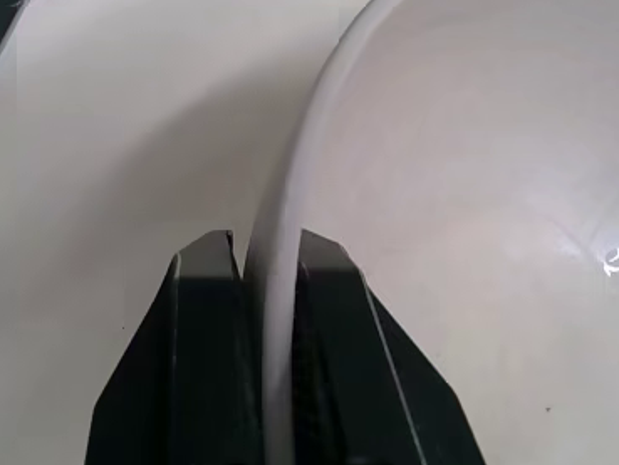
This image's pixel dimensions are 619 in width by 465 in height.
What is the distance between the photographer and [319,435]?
0.07m

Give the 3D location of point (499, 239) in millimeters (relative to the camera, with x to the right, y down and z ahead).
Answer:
(39, 1, 146)

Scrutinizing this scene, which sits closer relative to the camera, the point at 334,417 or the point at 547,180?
the point at 334,417

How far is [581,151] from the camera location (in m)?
0.14

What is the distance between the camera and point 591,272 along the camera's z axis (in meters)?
0.15

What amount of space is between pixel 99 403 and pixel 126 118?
119 millimetres

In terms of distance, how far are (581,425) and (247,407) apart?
0.352ft

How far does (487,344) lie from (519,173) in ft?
0.12

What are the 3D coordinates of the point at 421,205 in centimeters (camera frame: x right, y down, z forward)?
(2.2, -0.6, 13.6)

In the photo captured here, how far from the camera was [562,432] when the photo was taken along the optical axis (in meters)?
0.15

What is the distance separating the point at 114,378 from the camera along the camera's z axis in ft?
0.21

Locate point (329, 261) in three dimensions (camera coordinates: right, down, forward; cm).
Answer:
(0.2, 0.3, 7.8)

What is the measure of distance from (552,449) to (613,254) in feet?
0.14

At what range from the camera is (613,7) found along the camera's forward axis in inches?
4.81

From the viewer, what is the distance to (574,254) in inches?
5.91

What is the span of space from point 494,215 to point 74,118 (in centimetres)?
10.5

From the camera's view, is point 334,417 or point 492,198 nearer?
point 334,417

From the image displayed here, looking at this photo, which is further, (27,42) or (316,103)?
(27,42)

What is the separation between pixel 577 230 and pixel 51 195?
0.399ft

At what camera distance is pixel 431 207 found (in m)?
0.14

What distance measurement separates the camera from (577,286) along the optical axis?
0.494ft
